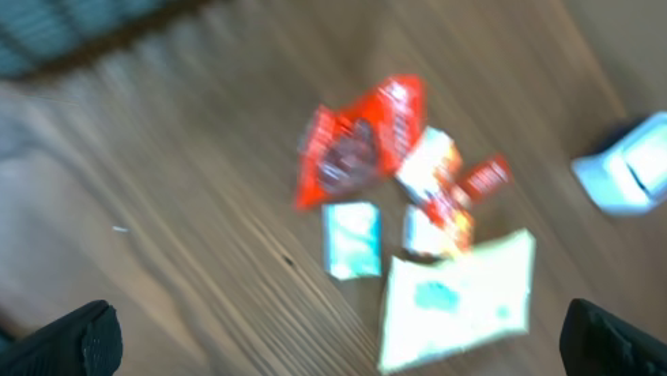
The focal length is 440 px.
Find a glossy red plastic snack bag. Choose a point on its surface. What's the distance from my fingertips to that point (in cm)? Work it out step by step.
Where the fingertips would meet: at (336, 324), depth ~ 9.5 cm
Glossy red plastic snack bag: at (360, 139), depth ~ 44.2 cm
Ahead = object depth - fingertip depth = 44.2 - 9.5 = 34.7 cm
Right of the fingertips ~ 2.0 cm
Down from the fingertips ~ -6.2 cm
Distance = sqrt(ahead**2 + right**2 + down**2) = sqrt(34.7**2 + 2.0**2 + (-6.2)**2) = 35.3 cm
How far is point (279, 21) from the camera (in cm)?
46.7
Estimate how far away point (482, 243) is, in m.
0.562
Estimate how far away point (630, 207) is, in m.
0.597
